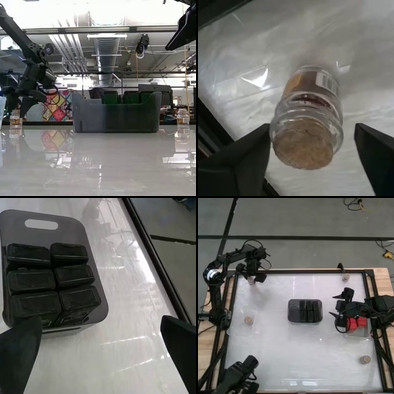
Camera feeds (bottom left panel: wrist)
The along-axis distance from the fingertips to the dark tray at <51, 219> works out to 9 in.
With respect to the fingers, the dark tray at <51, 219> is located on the left.
